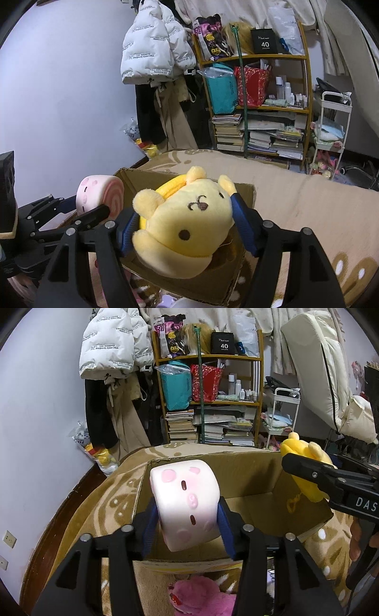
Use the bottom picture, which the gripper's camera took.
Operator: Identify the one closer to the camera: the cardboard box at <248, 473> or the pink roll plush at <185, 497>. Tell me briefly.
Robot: The pink roll plush is nearer.
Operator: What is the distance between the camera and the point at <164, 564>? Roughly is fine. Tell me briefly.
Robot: About 4 inches from the camera.
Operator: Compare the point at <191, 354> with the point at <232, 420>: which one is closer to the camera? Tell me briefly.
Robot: Looks like the point at <191, 354>.
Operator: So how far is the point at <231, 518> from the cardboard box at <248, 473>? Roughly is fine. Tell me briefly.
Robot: My estimate is 7 inches.
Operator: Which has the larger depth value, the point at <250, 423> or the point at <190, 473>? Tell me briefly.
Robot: The point at <250, 423> is the more distant one.
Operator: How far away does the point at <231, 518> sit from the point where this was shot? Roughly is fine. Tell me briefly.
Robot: About 3 inches.
